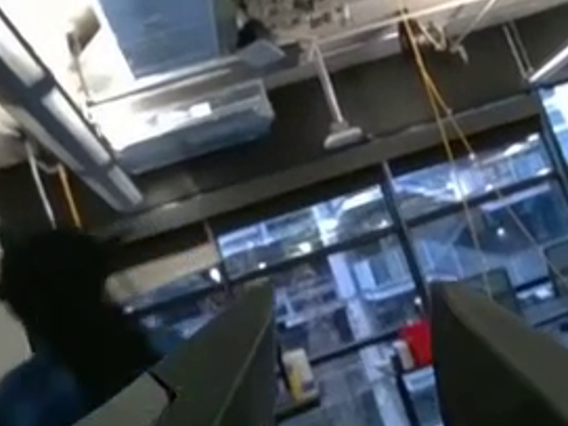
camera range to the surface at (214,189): 5.40 m
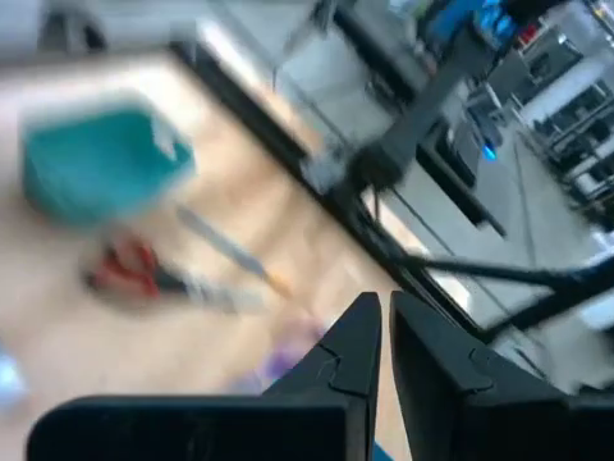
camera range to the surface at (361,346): 0.07 m
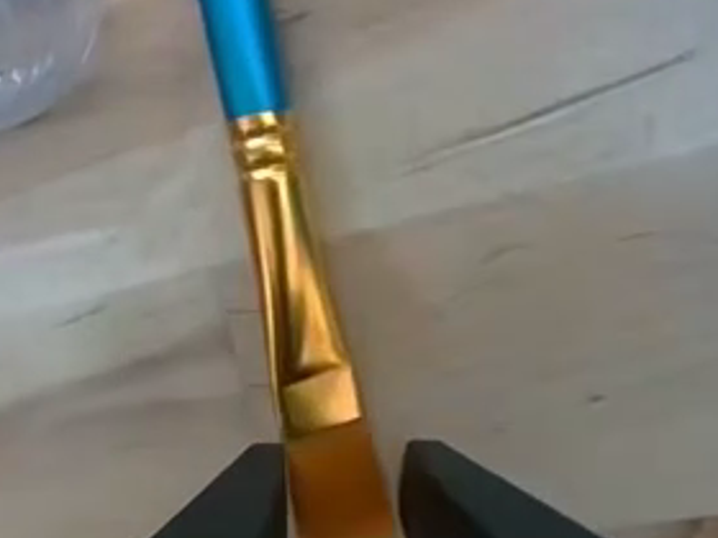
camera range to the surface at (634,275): 0.10 m
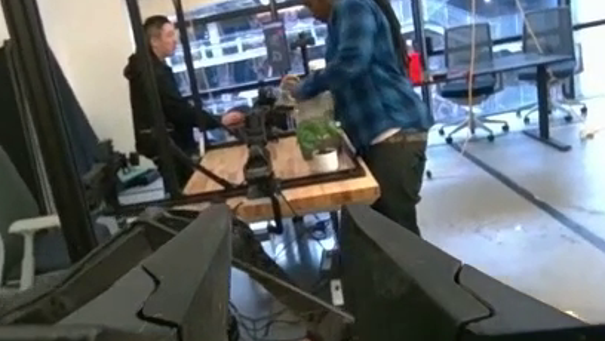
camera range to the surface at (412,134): 2.15 m
